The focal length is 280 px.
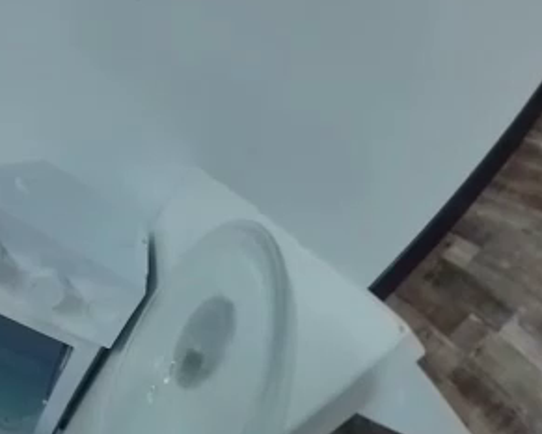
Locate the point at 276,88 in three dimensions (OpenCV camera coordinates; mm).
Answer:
(16, -288, 651)

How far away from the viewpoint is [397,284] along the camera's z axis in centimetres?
94.2

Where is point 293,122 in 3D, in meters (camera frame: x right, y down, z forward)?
(0.053, -0.221, 0.684)

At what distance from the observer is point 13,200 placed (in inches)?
9.25

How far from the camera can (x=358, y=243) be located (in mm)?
838

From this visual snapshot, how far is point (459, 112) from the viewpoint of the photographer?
84.2 cm

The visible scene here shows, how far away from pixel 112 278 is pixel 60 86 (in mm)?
488

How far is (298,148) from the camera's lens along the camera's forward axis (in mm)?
704

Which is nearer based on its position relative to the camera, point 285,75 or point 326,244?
point 285,75

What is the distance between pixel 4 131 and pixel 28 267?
464 mm

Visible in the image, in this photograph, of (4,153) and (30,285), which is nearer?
(30,285)

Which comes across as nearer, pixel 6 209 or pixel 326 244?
pixel 6 209

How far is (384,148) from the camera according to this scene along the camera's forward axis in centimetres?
78.4

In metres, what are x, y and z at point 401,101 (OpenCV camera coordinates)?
(0.346, -0.323, 0.767)

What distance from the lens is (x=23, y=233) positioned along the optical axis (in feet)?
0.704

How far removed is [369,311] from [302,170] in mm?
637

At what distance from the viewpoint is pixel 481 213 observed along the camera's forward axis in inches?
35.55

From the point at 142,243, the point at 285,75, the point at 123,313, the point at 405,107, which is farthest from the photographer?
the point at 405,107

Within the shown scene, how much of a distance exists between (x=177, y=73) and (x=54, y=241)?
46.9cm

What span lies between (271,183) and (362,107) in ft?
1.002

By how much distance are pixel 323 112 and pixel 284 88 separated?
0.110 metres

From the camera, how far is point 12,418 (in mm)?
301

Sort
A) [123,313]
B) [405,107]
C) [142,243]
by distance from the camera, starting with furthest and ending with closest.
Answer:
[405,107] > [142,243] > [123,313]
